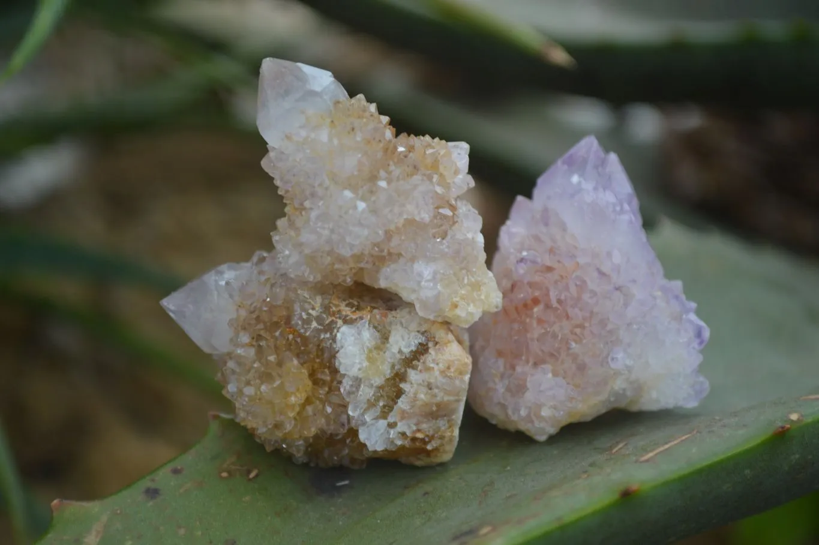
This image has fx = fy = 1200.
the white crystal point at (582, 309) breadth (cm): 3.1
width of the cream colored crystal at (349, 285) (cm): 4.6
